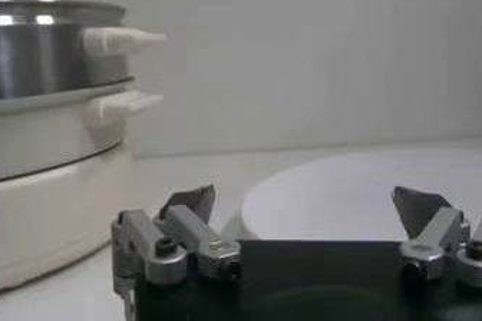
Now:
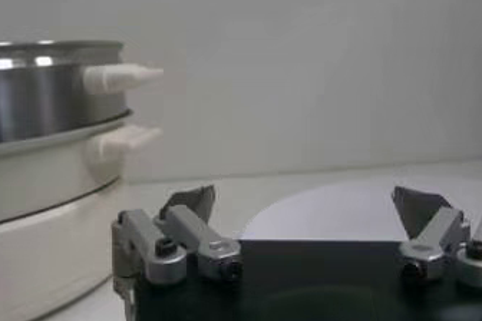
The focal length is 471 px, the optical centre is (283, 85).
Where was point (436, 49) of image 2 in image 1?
[445, 24]
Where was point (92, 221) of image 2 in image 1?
[93, 184]
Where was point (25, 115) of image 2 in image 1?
[25, 73]
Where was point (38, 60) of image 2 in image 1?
[38, 19]
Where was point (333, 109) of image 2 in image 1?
[339, 84]
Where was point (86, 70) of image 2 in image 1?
[87, 31]
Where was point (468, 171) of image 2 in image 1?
[475, 147]
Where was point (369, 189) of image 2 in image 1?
[369, 162]
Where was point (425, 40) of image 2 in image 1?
[434, 15]
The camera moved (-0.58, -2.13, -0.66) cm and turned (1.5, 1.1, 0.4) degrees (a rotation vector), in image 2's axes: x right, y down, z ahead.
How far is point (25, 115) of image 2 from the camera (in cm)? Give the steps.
Match in image 1: (25, 73)
Lens distortion: small
Without the rotation = (25, 73) rotated by (-1.5, -1.1, -0.4) degrees = (13, 87)
Shift in y = 87 - 115 = -28 px
Pixels from centre = 87 - 85 = 2 px
Depth = (focal length * move down - pixels from centre * move ahead) / shift = (471 * (-2.13) - 2 * (-0.66)) / (-28) = (-1003.23 - (-1.32)) / (-28) = -1001.91 / (-28) = 35.8 cm
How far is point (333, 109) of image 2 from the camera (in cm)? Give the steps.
Match in image 1: (339, 84)
Lens distortion: small
Without the rotation = (339, 84) rotated by (-1.5, -1.1, -0.4) degrees = (330, 96)
Shift in y = 96 - 109 = -13 px
Pixels from centre = 96 - 85 = 11 px
Depth = (focal length * move down - pixels from centre * move ahead) / shift = (471 * (-2.13) - 11 * (-0.66)) / (-13) = (-1003.23 - (-7.26)) / (-13) = -995.97 / (-13) = 76.6 cm
